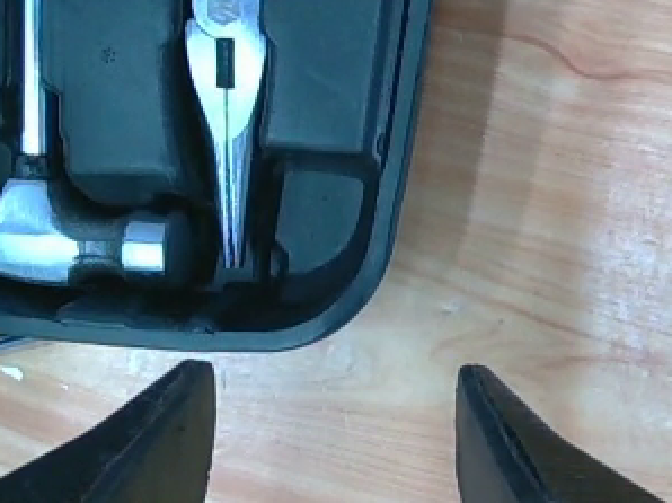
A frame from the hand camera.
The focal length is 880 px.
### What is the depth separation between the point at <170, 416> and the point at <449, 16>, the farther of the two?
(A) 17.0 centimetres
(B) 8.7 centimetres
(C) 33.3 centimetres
B

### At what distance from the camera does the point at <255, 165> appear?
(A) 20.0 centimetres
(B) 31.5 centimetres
A

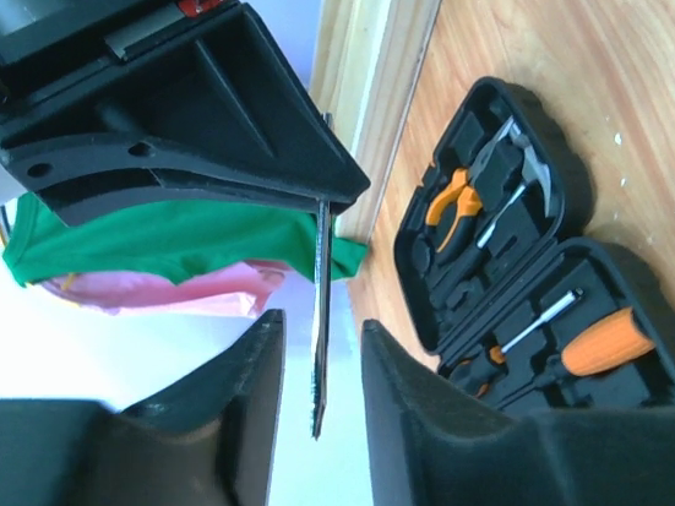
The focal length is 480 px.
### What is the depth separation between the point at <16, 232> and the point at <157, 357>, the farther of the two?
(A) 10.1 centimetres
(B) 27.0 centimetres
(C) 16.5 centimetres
C

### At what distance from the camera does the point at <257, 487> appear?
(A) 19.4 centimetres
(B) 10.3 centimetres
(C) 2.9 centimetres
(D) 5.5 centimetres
B

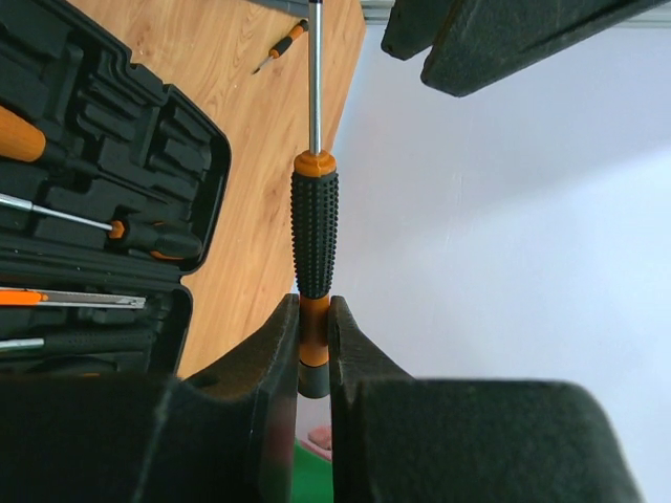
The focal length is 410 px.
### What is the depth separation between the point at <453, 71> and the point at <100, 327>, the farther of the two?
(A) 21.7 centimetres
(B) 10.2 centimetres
A

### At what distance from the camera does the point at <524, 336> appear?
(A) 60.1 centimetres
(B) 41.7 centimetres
A

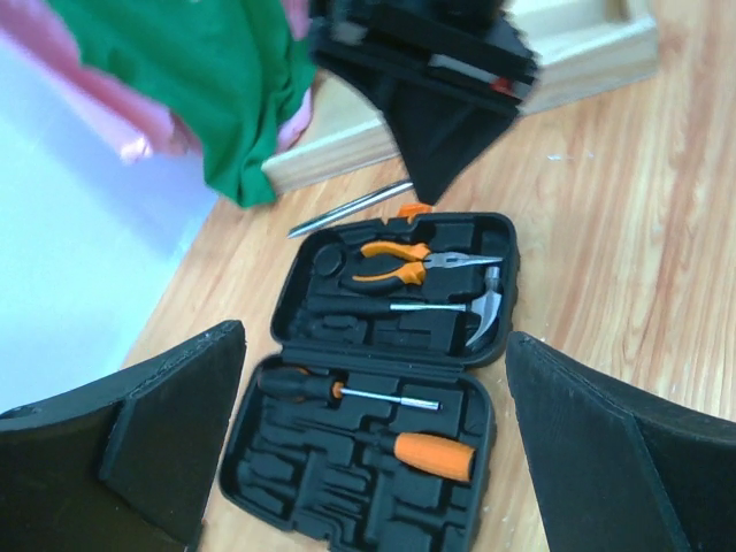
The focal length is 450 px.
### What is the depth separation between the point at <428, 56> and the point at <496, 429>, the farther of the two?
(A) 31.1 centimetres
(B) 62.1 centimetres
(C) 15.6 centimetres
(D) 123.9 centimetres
C

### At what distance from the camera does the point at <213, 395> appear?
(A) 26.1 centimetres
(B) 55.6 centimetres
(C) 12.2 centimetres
C

